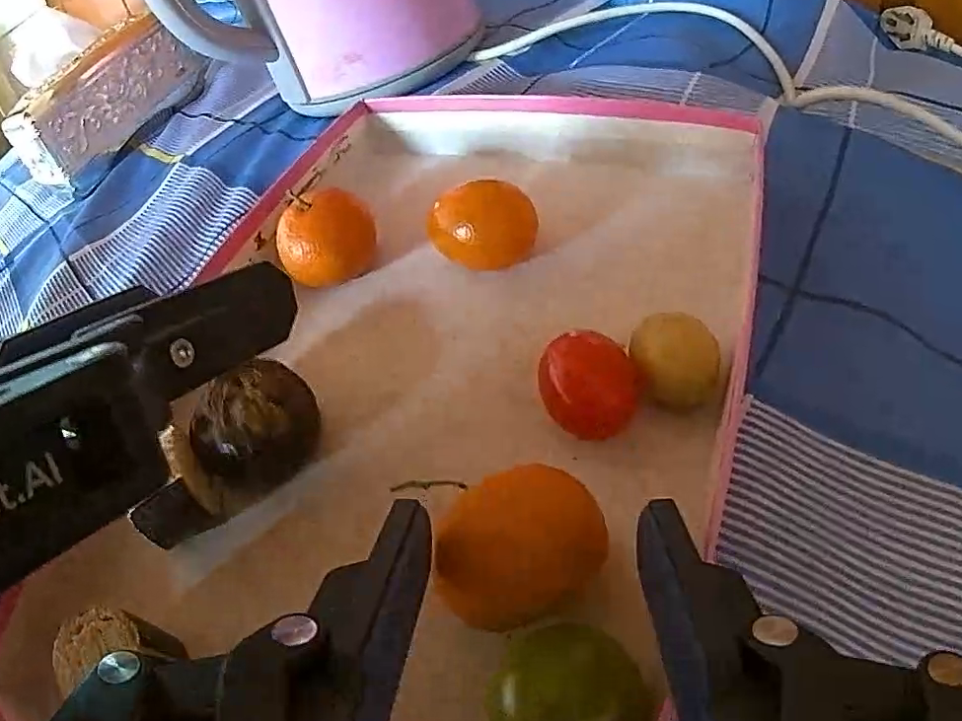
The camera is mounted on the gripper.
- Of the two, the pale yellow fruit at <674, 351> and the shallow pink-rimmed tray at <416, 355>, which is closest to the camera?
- The nearer one is the pale yellow fruit.
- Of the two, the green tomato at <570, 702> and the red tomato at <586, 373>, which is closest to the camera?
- The nearer one is the green tomato.
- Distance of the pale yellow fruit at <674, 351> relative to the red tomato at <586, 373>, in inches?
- About 1.0 inches.
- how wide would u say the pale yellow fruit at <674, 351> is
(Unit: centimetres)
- About 2.3 centimetres, judging by the image.
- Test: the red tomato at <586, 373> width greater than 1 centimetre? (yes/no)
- yes
